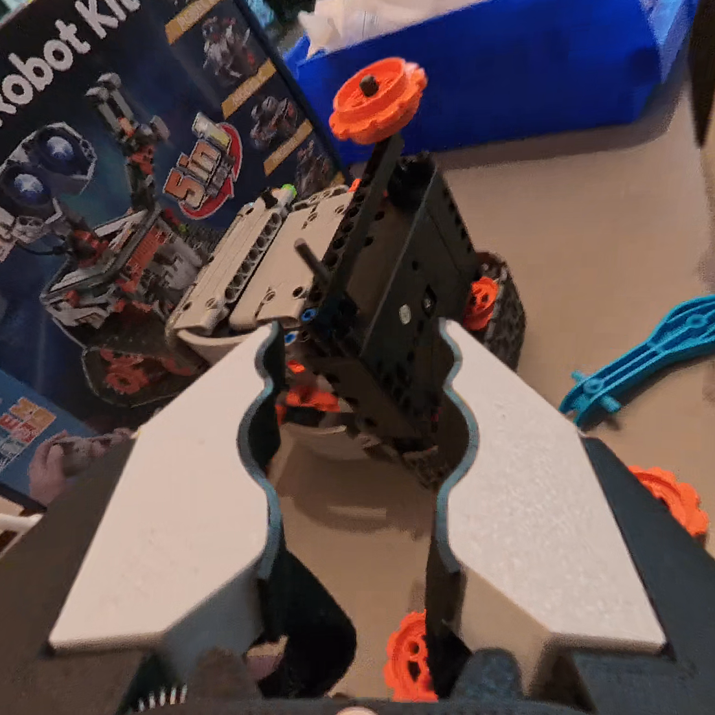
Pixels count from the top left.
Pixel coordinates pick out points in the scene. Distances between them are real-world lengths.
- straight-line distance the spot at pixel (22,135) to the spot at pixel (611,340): 322 millimetres.
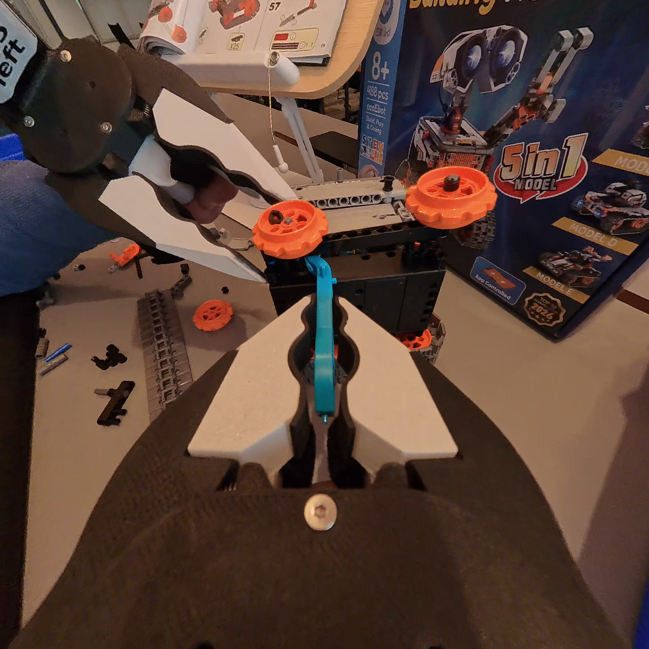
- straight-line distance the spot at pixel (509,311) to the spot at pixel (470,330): 49 millimetres.
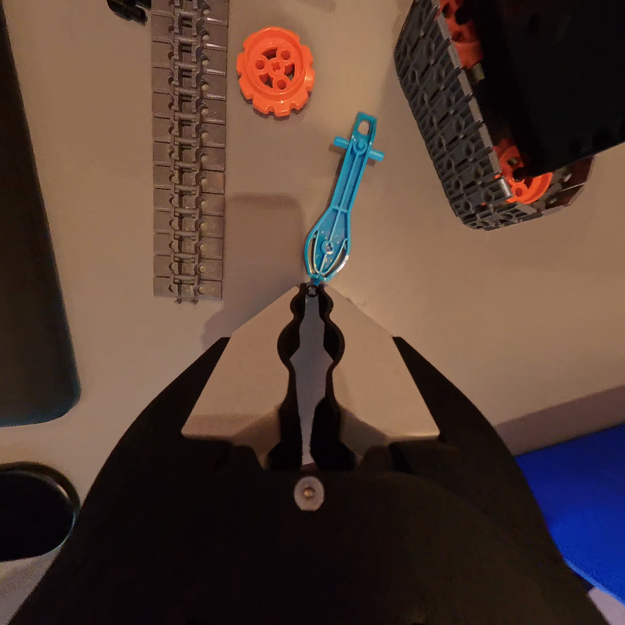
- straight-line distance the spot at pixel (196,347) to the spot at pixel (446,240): 167 millimetres.
